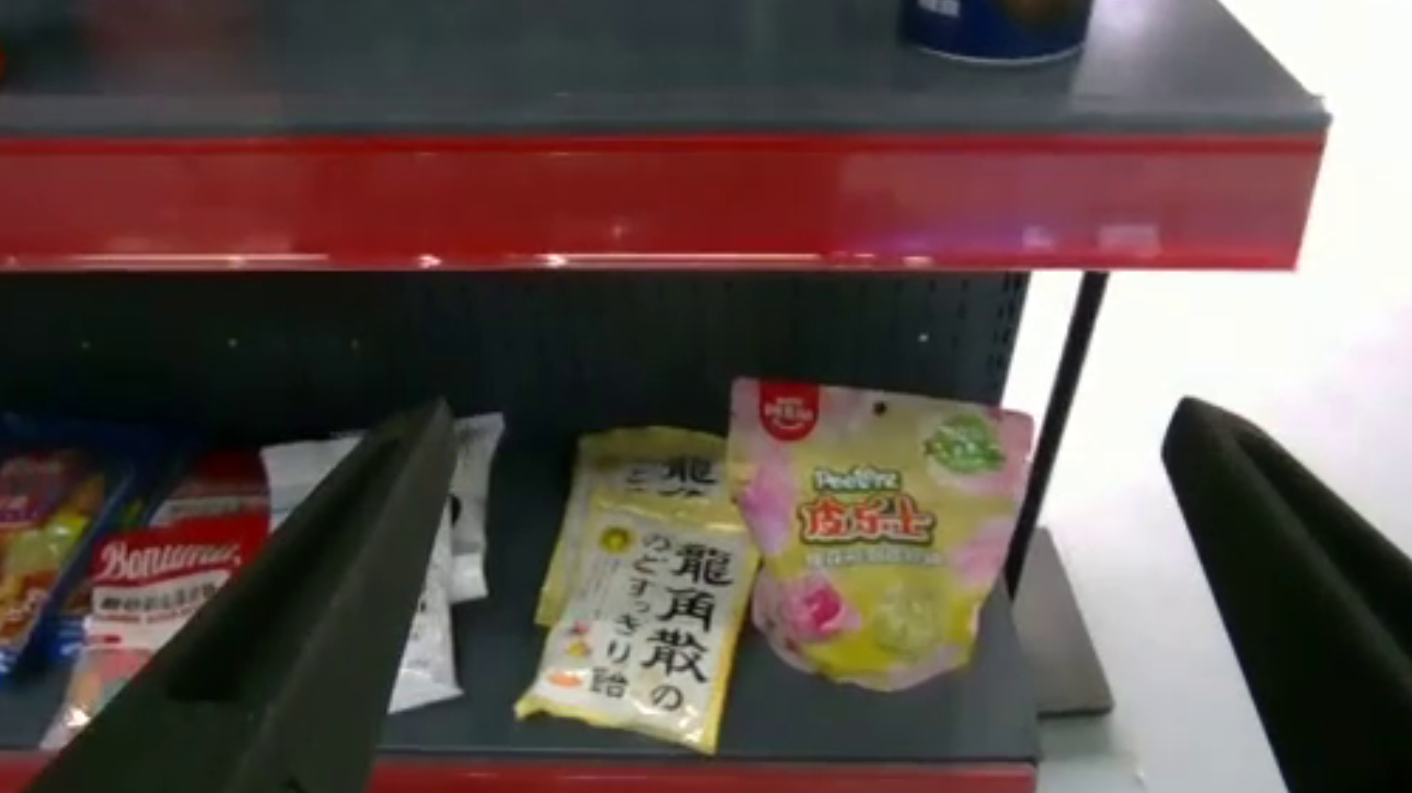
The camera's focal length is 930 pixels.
### How much jaw opening does the yellow-white packet located at (648, 591) require in mm?
114 mm

### What distance separates the pale green pouch located at (879, 534) from the yellow-white packet located at (648, 591) in mm?
180 mm

### For this image, determine the depth of the pale green pouch located at (879, 534). (in mm)
547 mm

### how far away is the yellow-white packet located at (648, 591) from the camera in this shot
(in mm)
641 mm

